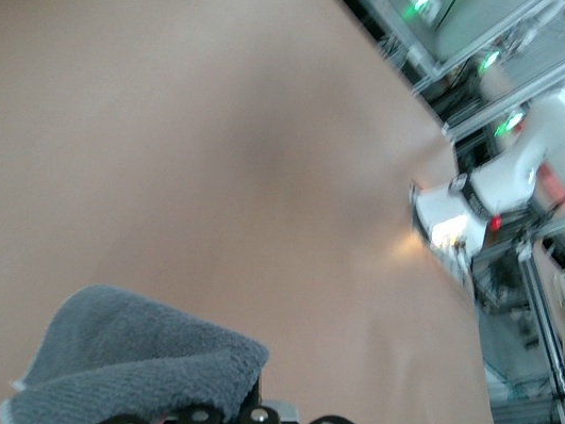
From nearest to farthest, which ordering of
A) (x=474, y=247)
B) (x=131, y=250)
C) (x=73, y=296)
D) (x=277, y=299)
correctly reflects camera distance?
(x=73, y=296) < (x=131, y=250) < (x=277, y=299) < (x=474, y=247)

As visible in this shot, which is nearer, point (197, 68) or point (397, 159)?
point (197, 68)

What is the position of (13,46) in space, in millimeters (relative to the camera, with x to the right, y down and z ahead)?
(-301, -185, 452)

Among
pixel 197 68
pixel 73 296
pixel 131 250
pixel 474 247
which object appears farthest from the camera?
pixel 474 247

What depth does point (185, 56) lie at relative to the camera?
667 millimetres

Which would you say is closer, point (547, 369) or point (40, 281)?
point (40, 281)

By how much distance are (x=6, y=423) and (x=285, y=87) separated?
799 millimetres

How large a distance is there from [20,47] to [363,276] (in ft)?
1.957

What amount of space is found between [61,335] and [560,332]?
1663 millimetres

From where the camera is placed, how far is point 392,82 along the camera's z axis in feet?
4.626

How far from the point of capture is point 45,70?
46.6cm

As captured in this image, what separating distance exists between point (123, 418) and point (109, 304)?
3.17 inches

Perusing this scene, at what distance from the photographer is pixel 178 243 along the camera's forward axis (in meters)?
0.483

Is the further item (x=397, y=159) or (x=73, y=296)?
(x=397, y=159)

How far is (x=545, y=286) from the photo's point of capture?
158.9 centimetres

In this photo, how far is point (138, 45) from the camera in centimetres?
60.0

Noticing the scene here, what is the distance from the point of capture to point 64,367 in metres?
0.168

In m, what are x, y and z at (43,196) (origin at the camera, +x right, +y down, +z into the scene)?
(-0.236, -0.015, 0.396)

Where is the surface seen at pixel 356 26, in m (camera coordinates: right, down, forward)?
(0.251, -0.630, 1.429)

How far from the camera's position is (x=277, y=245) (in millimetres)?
606

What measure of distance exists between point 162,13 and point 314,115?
1.177 feet

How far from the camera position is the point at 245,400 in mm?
127

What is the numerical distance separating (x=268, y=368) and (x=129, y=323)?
35.2cm
